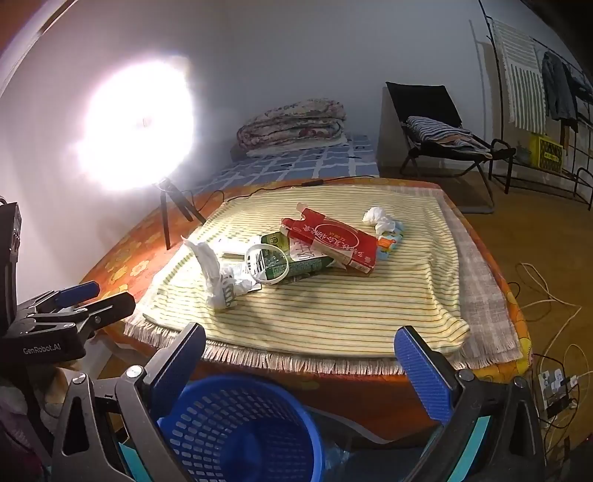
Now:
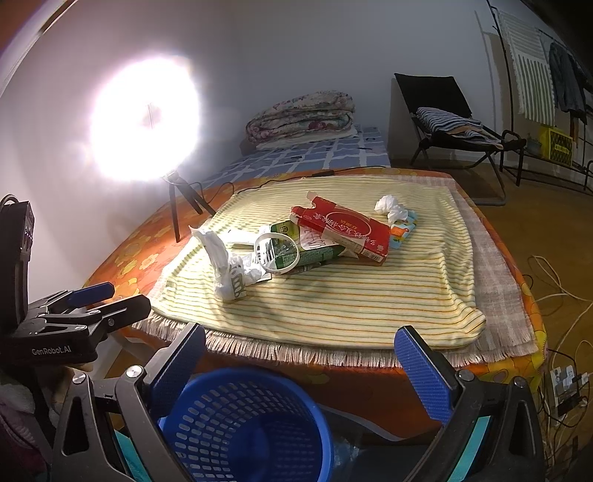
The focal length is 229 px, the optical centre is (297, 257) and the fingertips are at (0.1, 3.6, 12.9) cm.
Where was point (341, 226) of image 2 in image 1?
[330, 238]
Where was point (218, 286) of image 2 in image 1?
[210, 295]
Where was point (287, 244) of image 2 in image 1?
[277, 256]
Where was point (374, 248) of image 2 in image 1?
[362, 260]
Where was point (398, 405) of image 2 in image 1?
[386, 409]
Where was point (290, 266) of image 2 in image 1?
[280, 277]
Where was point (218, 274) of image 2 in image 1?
[210, 284]
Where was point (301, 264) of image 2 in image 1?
[290, 275]
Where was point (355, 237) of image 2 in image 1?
[343, 248]
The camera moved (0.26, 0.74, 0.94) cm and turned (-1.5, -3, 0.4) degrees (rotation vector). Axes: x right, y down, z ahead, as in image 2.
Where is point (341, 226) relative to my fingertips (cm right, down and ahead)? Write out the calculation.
Same point in image 1: (330, 238)
Lens distortion: small
Without the rotation = (330, 238) rotated by (1.5, 3, -0.4) degrees = (342, 231)
Shift in y = 231 - 226 = 5 px, too small to triangulate
Depth ≈ 32.6 cm
Right of the camera ≈ 6.4 cm
Down from the camera ≈ -4.5 cm
From the fingertips = (right, down, depth) - fingertips = (6.4, -4.5, 32.6) - (0.1, 3.6, 12.9) = (6.3, -8.1, 19.7) cm
Between the fingers? no
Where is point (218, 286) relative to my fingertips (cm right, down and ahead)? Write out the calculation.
Same point in image 1: (210, 295)
Lens distortion: small
Without the rotation = (210, 295) rotated by (1.5, 3, -0.4) degrees = (224, 289)
Shift in x = 224 - 218 = 6 px, too small to triangulate
Depth ≈ 30.3 cm
Right of the camera ≈ -11.0 cm
Down from the camera ≈ 3.9 cm
From the fingertips = (right, down, depth) - fingertips = (-11.0, 3.9, 30.3) - (0.1, 3.6, 12.9) = (-11.1, 0.3, 17.4) cm
Between the fingers? no
